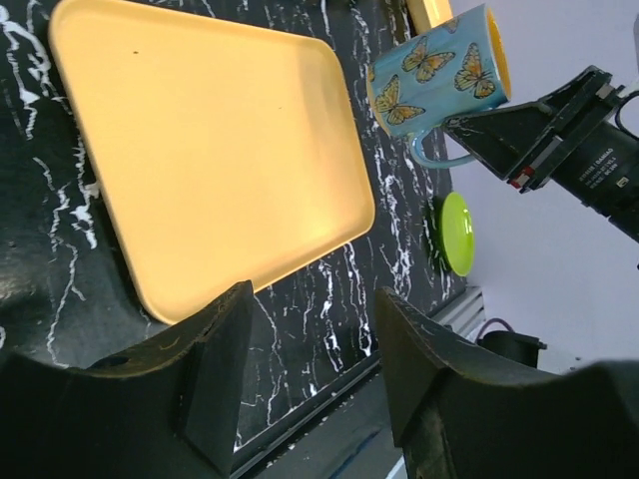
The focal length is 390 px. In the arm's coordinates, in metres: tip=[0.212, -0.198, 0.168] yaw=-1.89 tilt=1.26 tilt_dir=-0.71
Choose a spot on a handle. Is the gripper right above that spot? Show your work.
Handle: at (415, 139)
Going straight down, the gripper lands at: (124, 303)
Error right in the picture ≈ 0.217 m
Error up in the picture ≈ 0.171 m
Picture right, in the arm's axes = (cos(yaw), sin(yaw)) = (cos(-1.89), sin(-1.89)) = (-0.314, -0.949)
Picture up, in the arm's axes = (-sin(yaw), cos(yaw)) = (0.949, -0.314)
Move = error right × picture right + error up × picture up = 0.217 × (-0.314, -0.949) + 0.171 × (0.949, -0.314) = (0.094, -0.260) m
New position = tip + move = (0.212, -0.198) + (0.094, -0.260) = (0.306, -0.458) m
Distance to move = √(0.094² + (-0.260)²) = 0.276 m
Lined up (within 0.02 m)? 0.276 ≥ 0.02, so no
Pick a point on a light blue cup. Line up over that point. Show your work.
Light blue cup: at (449, 72)
Going straight down, the gripper lands at: (124, 303)
Error right in the picture ≈ 0.174 m
Error up in the picture ≈ 0.199 m
Picture right, in the arm's axes = (cos(yaw), sin(yaw)) = (cos(-1.89), sin(-1.89)) = (-0.314, -0.949)
Picture up, in the arm's axes = (-sin(yaw), cos(yaw)) = (0.949, -0.314)
Move = error right × picture right + error up × picture up = 0.174 × (-0.314, -0.949) + 0.199 × (0.949, -0.314) = (0.134, -0.228) m
New position = tip + move = (0.212, -0.198) + (0.134, -0.228) = (0.346, -0.426) m
Distance to move = √(0.134² + (-0.228)²) = 0.264 m
Lined up before moving (within 0.02 m)? 0.264 ≥ 0.02, so no
